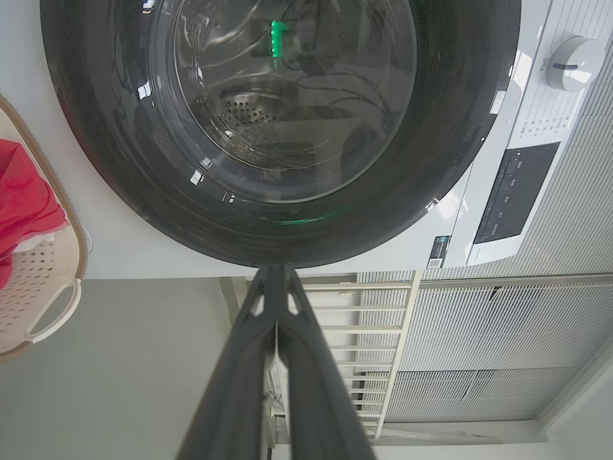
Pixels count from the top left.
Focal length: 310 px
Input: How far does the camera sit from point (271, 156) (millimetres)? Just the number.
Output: 436
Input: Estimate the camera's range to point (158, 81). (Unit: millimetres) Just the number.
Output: 368
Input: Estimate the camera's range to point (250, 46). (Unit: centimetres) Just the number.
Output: 37.1
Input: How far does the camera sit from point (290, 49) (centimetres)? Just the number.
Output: 37.3
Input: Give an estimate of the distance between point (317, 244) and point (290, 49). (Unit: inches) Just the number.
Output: 9.9
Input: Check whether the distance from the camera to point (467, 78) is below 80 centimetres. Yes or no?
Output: Yes.
